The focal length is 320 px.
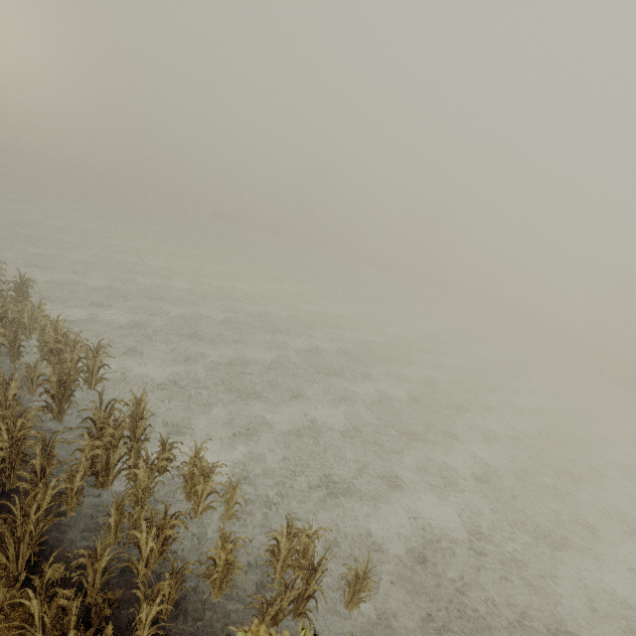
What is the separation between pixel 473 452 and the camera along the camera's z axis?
13453mm

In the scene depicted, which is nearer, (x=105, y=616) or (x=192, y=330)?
(x=105, y=616)

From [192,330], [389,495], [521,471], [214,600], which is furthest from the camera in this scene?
[192,330]

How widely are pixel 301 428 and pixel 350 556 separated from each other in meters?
4.52

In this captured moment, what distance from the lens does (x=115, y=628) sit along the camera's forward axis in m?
5.43

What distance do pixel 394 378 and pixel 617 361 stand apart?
29399 mm

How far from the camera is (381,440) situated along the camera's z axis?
12430mm

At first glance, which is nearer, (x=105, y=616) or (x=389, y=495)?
(x=105, y=616)

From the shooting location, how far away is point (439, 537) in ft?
29.8

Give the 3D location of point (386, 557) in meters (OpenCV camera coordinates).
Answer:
(1.73, 6.08, 8.06)

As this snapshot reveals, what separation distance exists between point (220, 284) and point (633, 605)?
2588 centimetres

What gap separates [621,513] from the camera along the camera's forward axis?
41.0ft

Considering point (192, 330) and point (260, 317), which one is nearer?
point (192, 330)

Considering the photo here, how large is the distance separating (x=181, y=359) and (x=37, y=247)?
16634mm

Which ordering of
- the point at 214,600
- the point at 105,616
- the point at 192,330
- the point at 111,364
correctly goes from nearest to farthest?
the point at 105,616, the point at 214,600, the point at 111,364, the point at 192,330

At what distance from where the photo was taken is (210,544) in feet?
23.6

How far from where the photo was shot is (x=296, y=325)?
21.5 meters

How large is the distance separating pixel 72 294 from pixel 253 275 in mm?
16724

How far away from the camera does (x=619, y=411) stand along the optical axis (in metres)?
23.7

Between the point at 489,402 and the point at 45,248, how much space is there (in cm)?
3058
